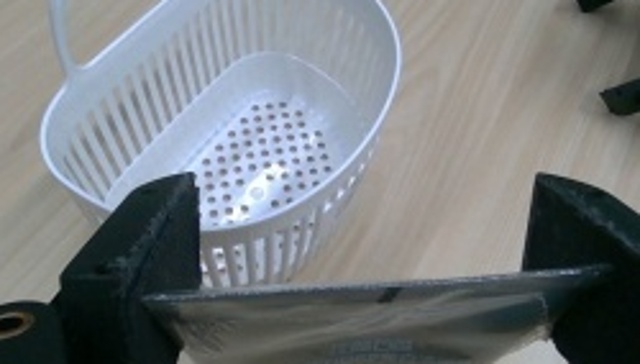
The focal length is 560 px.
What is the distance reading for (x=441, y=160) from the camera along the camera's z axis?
33.7cm

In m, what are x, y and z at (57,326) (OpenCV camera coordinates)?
(-0.031, 0.017, 0.066)

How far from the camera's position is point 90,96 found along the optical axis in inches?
9.14

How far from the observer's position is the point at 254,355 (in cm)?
7.9

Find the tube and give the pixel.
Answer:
(349, 360)

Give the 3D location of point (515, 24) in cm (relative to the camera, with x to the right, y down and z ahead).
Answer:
(14.2, -11.4, 40.2)

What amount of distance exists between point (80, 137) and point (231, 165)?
0.100 m

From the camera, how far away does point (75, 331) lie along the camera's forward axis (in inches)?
2.73

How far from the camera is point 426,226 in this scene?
31.3 centimetres

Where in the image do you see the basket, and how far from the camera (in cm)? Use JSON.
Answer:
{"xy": [157, 98], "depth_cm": 27.6}

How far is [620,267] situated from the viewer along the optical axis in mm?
76

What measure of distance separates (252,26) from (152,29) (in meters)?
0.074

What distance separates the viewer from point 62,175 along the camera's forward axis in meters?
0.206

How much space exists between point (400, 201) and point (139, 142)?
0.147 meters

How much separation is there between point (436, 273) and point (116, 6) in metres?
0.280

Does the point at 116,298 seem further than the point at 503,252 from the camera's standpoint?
No

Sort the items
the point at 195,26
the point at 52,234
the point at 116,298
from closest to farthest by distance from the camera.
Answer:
the point at 116,298
the point at 195,26
the point at 52,234

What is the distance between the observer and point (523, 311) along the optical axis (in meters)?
0.074

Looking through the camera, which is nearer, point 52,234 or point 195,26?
point 195,26
